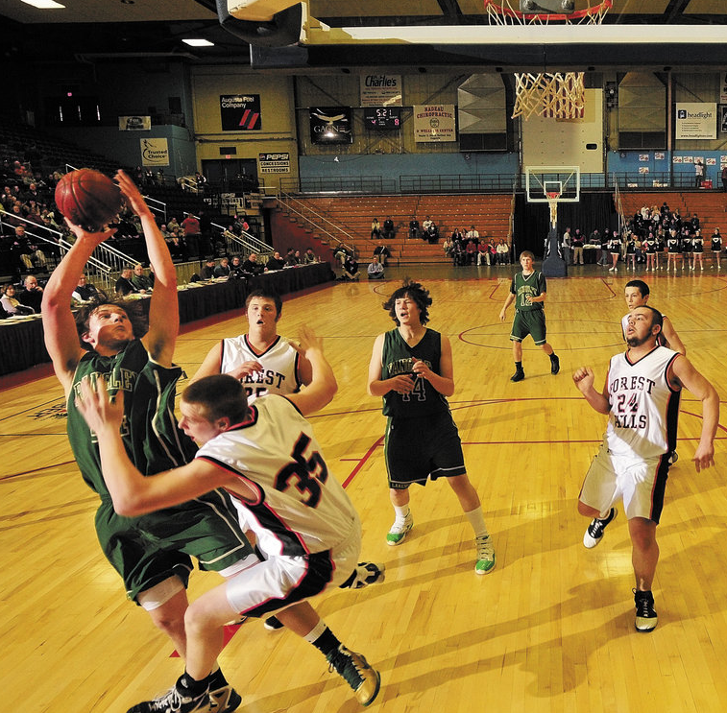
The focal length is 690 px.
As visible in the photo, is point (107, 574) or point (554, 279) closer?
point (107, 574)

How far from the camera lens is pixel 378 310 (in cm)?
1612

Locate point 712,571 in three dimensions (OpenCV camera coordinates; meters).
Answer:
(1.94, 1.20, 3.85)

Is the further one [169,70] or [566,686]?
[169,70]

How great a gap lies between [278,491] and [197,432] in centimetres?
35

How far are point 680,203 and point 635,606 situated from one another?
1172 inches

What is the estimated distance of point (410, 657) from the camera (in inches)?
126

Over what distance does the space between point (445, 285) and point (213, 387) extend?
1842 centimetres

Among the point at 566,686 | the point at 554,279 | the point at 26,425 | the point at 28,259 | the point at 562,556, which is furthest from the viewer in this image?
the point at 554,279

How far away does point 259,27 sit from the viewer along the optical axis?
10.2ft

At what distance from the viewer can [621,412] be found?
3494mm

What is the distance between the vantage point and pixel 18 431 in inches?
297

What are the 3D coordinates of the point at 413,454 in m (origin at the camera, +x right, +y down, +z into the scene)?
(0.29, 0.57, 4.05)

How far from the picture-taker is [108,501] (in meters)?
2.80

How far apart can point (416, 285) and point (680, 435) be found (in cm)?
363

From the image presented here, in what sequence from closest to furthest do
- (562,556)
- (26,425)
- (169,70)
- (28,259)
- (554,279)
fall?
(562,556), (26,425), (28,259), (554,279), (169,70)

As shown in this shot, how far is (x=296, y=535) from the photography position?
8.27ft

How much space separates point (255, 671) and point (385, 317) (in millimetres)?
11877

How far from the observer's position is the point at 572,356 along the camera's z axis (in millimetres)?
9896

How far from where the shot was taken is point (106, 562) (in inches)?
173

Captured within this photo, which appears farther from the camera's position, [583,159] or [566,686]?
[583,159]

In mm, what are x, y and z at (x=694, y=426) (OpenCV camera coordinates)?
(3180, 673, 6636)

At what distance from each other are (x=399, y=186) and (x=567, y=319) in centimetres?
2073
